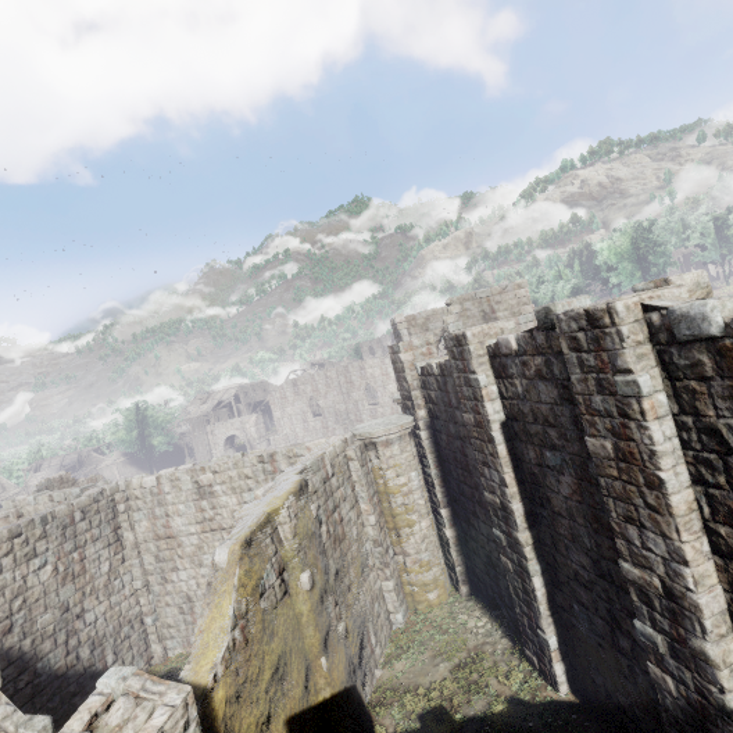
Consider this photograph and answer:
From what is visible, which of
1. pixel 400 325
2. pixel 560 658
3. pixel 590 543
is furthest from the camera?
pixel 400 325

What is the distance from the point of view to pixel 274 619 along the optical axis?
8725 mm

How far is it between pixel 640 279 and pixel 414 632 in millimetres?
54135

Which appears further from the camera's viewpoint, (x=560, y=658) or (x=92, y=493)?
(x=92, y=493)

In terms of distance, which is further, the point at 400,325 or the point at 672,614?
the point at 400,325

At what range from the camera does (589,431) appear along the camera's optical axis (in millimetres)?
6991

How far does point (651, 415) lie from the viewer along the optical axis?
5872mm

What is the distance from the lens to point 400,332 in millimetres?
24769

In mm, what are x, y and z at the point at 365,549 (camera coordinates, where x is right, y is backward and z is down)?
(-7, -13971, 5633)

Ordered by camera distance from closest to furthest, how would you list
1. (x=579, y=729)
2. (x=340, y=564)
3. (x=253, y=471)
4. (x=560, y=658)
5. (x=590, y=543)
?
1. (x=590, y=543)
2. (x=579, y=729)
3. (x=560, y=658)
4. (x=340, y=564)
5. (x=253, y=471)

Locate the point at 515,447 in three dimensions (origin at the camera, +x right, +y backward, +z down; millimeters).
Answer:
(3363, -10003, 1823)

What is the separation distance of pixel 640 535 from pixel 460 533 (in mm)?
8854

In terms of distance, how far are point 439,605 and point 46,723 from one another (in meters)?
11.2

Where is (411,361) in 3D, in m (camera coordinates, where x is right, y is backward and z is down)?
(1.53, -14.91, -0.17)

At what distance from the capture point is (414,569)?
14.9m

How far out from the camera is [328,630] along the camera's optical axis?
10029 mm

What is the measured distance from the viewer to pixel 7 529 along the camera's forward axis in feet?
44.8

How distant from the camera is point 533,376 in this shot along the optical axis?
28.4 feet

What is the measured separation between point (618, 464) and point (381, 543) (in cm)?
936

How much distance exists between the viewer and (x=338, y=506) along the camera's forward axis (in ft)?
41.7

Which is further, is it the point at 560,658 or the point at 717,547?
the point at 560,658

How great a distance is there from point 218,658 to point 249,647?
0.73 metres

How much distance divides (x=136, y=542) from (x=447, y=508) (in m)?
11.9
